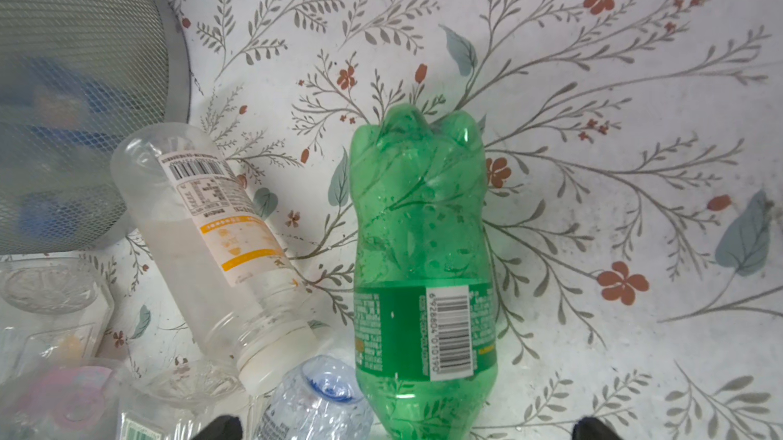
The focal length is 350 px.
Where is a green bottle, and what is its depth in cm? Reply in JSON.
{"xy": [424, 326], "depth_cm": 12.6}
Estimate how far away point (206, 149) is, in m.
0.205
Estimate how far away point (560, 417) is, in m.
0.164
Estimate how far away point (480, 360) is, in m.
0.132
